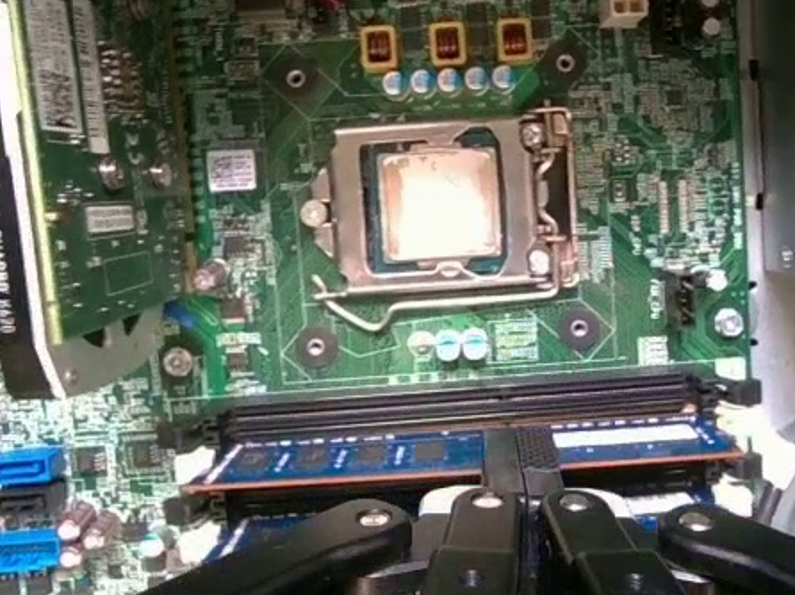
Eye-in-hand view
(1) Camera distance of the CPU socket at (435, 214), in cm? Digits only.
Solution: 19.3
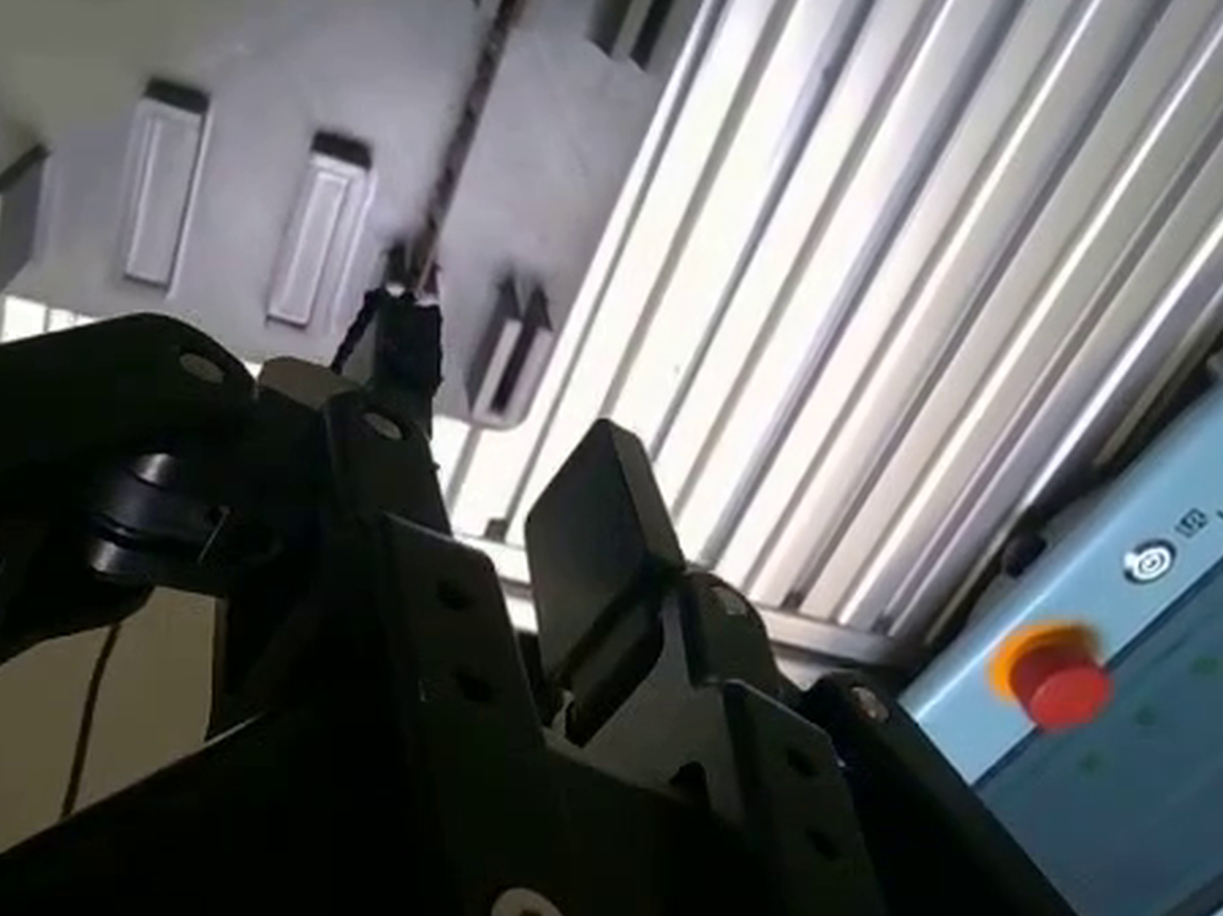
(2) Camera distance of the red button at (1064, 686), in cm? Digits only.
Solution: 35.3
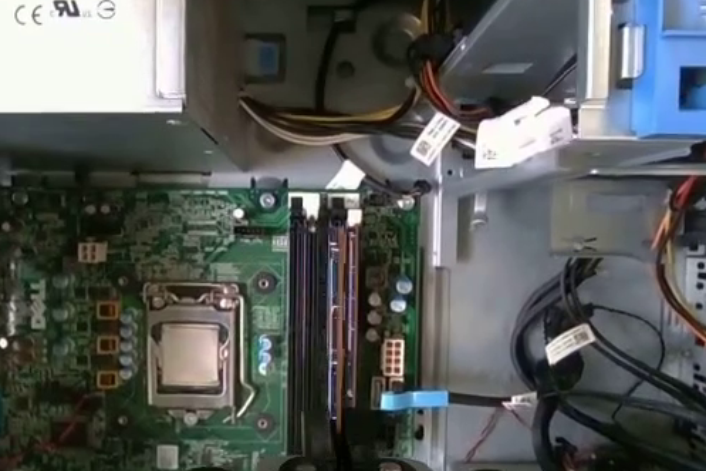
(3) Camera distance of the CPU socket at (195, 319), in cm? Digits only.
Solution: 29.3
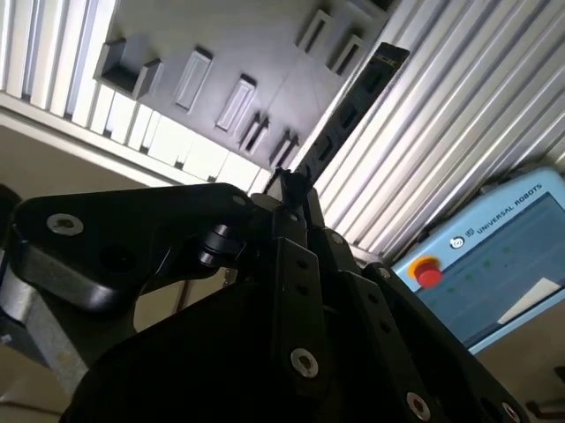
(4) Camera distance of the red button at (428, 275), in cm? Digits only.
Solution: 40.1
